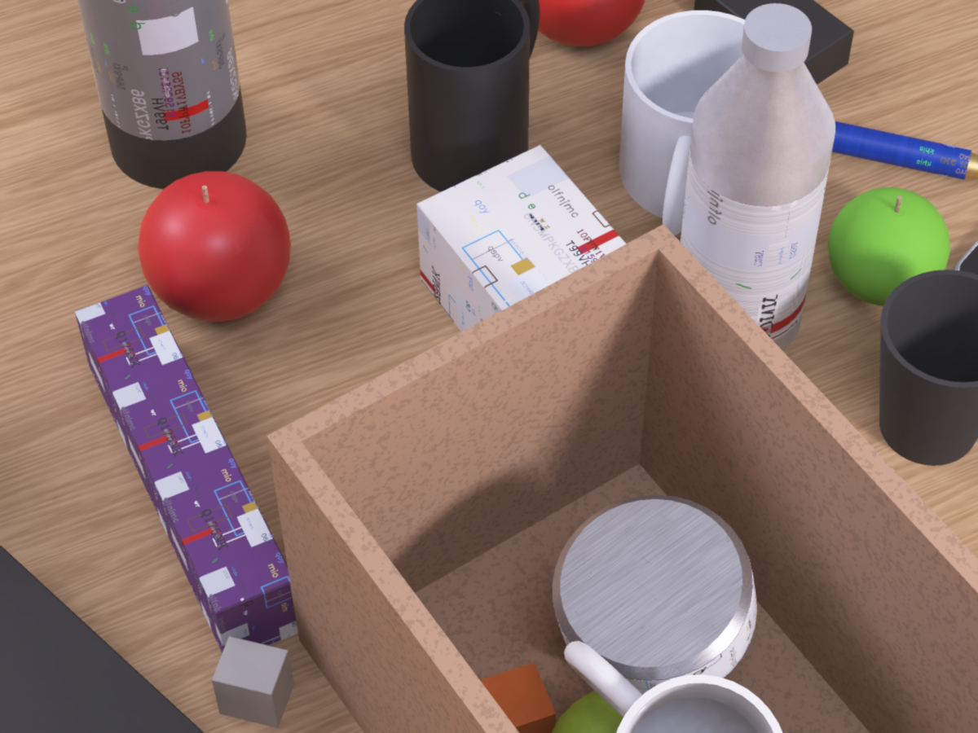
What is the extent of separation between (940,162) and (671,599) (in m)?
0.378

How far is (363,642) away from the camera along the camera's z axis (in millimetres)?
895

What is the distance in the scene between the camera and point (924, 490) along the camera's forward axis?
1056mm

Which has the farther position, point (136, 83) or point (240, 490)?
point (136, 83)

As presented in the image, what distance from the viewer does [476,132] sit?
1129 mm

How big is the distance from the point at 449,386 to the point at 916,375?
23.4 cm

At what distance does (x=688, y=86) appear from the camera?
1.185m

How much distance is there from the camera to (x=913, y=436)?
1.045 meters

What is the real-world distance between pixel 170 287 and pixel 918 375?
37.1cm

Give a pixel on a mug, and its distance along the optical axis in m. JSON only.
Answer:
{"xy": [469, 100], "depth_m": 1.109}

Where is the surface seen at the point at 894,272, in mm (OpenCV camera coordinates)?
(205, -47, 1084)

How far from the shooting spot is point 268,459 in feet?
3.510

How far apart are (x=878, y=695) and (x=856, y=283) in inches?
9.44

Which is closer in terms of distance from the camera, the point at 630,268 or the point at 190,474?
the point at 630,268

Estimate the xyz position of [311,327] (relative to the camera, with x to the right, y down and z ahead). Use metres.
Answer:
(-0.092, -0.020, 1.119)

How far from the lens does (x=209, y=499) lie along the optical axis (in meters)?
1.000

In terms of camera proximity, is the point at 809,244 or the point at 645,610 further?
the point at 809,244

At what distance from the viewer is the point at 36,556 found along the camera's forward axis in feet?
3.404
